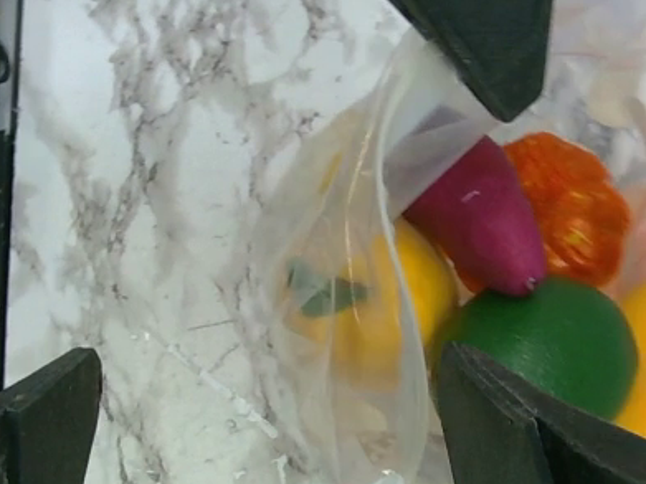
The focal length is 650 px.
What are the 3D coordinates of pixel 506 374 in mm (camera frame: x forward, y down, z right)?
(119, 24, 34)

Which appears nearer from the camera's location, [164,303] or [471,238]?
[471,238]

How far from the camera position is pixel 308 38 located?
49.3cm

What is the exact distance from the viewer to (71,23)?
1.652ft

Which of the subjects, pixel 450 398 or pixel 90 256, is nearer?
pixel 450 398

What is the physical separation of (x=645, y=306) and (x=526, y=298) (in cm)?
17.3

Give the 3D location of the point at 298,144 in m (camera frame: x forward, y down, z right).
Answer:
(0.463, -0.068, -0.018)

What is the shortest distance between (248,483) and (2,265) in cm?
22.4

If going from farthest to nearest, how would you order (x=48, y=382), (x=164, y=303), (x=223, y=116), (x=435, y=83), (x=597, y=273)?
(x=223, y=116), (x=164, y=303), (x=597, y=273), (x=435, y=83), (x=48, y=382)

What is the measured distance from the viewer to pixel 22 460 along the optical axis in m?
0.100

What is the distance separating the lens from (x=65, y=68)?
0.490 metres

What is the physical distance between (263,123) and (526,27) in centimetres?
32.2

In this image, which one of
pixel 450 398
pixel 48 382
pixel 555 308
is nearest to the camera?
pixel 48 382

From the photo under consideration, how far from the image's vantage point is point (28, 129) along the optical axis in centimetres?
47.2

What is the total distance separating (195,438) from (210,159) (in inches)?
7.54

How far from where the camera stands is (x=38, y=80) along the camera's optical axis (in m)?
0.487

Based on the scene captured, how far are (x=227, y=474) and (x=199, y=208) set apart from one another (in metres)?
0.177

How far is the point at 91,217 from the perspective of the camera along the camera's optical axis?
17.60 inches

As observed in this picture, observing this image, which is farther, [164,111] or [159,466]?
[164,111]

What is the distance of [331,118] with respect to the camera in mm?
469

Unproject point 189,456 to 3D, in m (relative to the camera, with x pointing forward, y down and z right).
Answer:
(0.390, 0.132, -0.082)

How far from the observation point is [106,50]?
0.494 meters

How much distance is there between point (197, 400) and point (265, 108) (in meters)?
0.212
